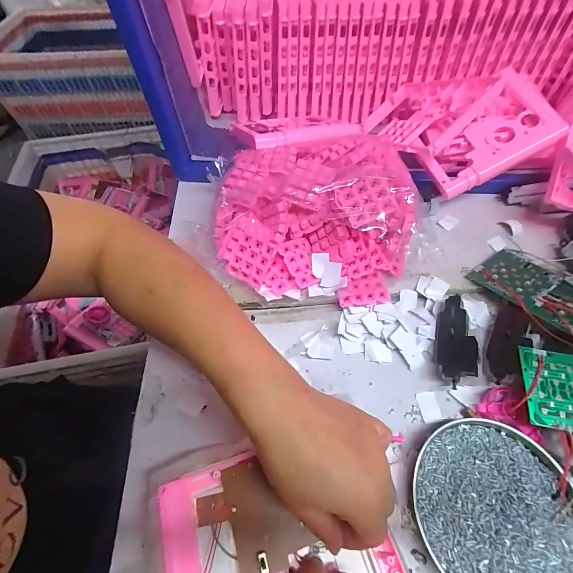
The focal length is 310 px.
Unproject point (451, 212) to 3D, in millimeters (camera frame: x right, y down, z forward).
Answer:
(241, -108, 448)

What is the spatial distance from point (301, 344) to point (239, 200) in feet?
0.601

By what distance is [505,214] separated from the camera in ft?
1.457

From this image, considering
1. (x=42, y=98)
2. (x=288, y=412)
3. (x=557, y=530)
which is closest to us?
(x=288, y=412)

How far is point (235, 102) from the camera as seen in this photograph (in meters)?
0.553

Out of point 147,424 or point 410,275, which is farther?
point 410,275

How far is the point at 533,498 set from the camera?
25.4 centimetres

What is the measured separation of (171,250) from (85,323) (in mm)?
551

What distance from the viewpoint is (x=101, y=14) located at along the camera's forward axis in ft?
5.609

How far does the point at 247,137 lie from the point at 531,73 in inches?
17.37

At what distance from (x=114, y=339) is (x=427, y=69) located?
795mm

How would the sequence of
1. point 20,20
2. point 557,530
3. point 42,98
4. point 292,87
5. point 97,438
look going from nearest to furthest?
point 557,530, point 97,438, point 292,87, point 42,98, point 20,20

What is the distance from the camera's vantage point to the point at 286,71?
1.604ft

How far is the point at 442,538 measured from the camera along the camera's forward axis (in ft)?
0.815

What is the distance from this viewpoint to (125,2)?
0.320 metres

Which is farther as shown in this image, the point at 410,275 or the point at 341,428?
the point at 410,275

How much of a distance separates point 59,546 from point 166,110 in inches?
19.88

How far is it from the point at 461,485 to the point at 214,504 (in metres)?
0.213

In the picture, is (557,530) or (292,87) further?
(292,87)

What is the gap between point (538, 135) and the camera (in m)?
0.392

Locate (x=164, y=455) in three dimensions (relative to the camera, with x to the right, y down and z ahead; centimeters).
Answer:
(-11.9, 16.5, 30.0)

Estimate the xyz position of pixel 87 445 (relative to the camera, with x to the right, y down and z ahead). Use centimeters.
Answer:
(-23.4, 18.6, 36.0)

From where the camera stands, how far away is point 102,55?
4.622 feet
